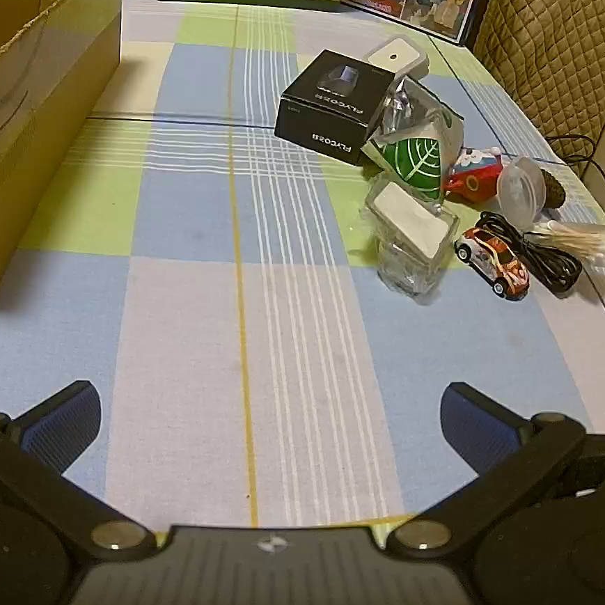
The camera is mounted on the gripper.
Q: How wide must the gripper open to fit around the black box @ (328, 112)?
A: 8.4 cm
